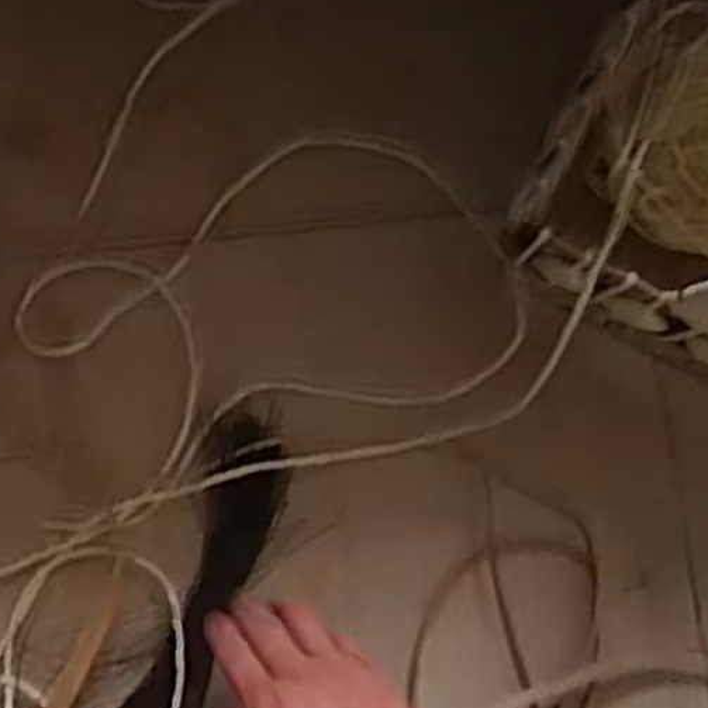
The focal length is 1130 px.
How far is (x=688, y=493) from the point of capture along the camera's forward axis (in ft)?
2.411

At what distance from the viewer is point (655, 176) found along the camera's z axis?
0.686 metres

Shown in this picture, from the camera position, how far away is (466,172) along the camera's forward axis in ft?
2.453

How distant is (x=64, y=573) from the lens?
67.0 centimetres

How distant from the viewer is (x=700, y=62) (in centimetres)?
65.6

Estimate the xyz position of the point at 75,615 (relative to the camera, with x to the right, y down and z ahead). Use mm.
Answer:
(-165, 154, 651)

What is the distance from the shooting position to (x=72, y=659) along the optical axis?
63.9 centimetres

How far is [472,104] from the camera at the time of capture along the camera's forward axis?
0.754 m

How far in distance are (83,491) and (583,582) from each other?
1.030 ft

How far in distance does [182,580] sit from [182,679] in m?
0.058

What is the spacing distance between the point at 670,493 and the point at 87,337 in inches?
15.01

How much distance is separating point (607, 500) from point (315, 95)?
0.331 m

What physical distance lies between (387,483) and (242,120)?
0.260 meters

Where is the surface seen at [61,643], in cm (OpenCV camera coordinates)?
(-17.2, 17.0, 64.6)

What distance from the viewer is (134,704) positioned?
2.184ft

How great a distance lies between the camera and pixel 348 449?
0.704 metres

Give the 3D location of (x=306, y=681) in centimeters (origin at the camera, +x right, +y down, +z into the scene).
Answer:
(-2.4, 16.2, 55.3)

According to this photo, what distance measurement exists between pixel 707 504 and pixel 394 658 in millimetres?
221
